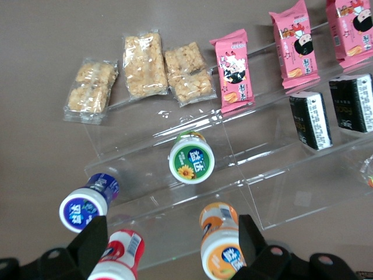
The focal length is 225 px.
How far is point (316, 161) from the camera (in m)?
0.447
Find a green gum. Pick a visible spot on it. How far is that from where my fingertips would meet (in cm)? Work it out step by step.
Where the fingertips would meet: at (174, 217), depth ≈ 15.5 cm
Green gum: at (192, 158), depth ≈ 26.8 cm
Ahead = object depth - fingertip depth = 26.8 - 15.5 = 11.3 cm
Right of the fingertips ≈ 1.3 cm
Down from the fingertips ≈ -3.2 cm
Straight-line distance = √(ahead² + right² + down²) = √(11.3² + 1.3² + (-3.2)²) = 11.8 cm
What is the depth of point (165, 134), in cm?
43.4
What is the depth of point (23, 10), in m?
0.393
